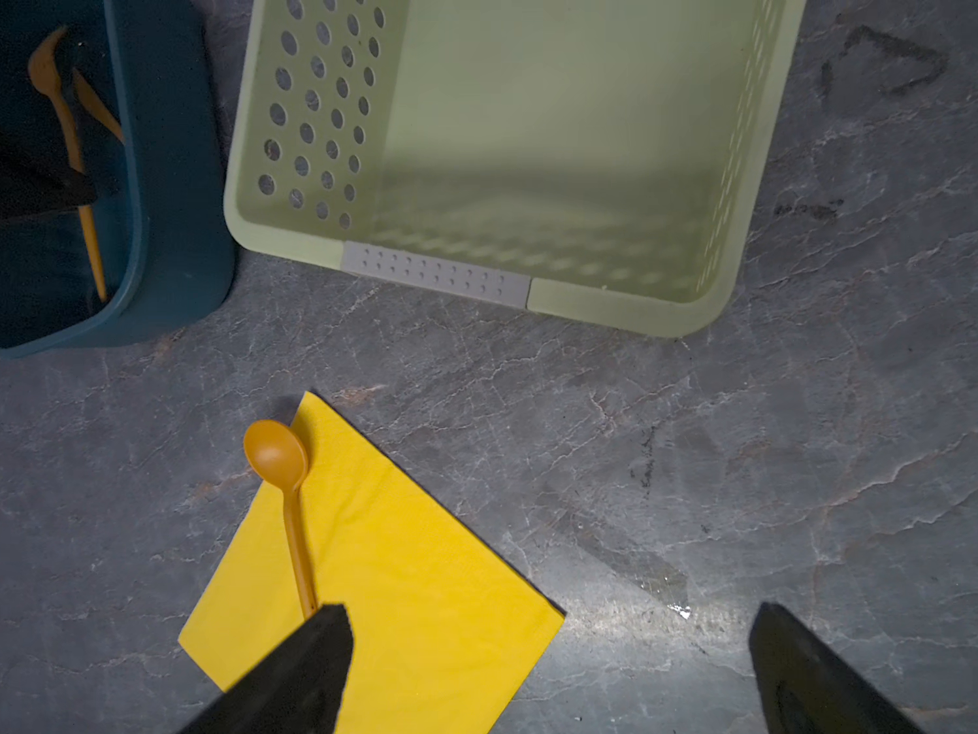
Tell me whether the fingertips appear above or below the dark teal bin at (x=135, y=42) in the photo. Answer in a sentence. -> The fingertips appear below the dark teal bin at (x=135, y=42) in the photo.
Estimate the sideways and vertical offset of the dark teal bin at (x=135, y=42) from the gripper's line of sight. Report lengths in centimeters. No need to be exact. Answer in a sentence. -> Move 22 cm left and 13 cm up to align with the dark teal bin.
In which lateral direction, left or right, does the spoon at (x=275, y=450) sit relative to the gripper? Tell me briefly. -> Confirmed: left.
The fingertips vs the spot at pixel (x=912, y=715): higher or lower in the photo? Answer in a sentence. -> The fingertips are higher in the photo.
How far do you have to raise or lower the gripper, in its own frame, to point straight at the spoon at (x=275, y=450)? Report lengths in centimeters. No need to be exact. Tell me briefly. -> The gripper should go 7 cm down.
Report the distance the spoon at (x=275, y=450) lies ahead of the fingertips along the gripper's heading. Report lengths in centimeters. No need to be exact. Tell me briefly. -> 16 cm from the fingertips.
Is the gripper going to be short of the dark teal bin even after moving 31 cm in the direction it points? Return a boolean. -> false
